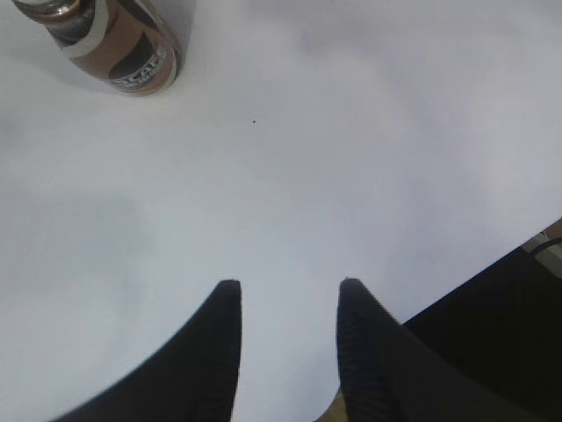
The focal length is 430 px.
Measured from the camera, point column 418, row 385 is 0.071m away.
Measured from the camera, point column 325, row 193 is 0.331m away.
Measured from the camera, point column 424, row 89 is 0.327m away.
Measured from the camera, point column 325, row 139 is 0.328m away.
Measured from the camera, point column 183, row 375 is 0.074m away.
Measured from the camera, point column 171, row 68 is 0.299m away.
